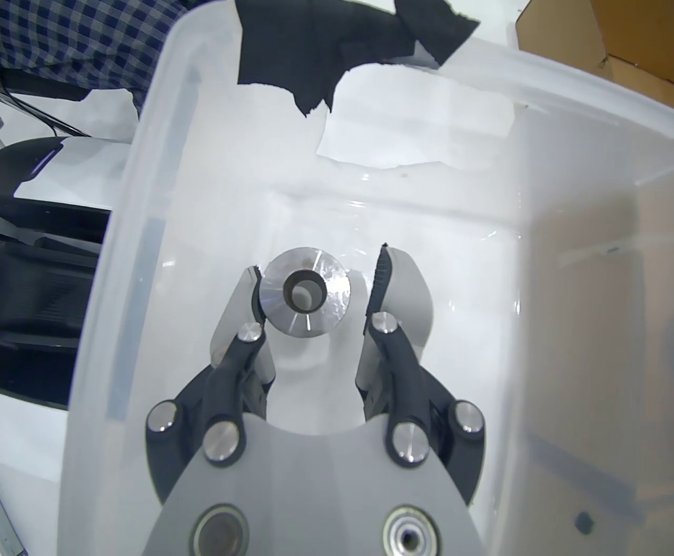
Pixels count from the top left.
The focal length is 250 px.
(1) what depth is the bin located at (130, 221) at
(Unit: m) Just the number.
Solution: 0.059
(2) What is the distance between the camera and point (454, 205), in m? Just the number.
Solution: 0.161
(3) Determine whether point (318, 188) is located at a distance greater than 0.2 m from the camera.
Solution: no
(4) How far off is point (237, 267) from the bin located at (130, 221), in m? Just the number.
Solution: 0.096
(5) Work out whether point (237, 267) or point (308, 64) is the more distant one.
Solution: point (237, 267)
(6) Point (463, 297) is how far from the camera, in m? Just the number.
Solution: 0.156
(7) How far does the camera sit from point (131, 79), in m? Just the number.
Solution: 0.307
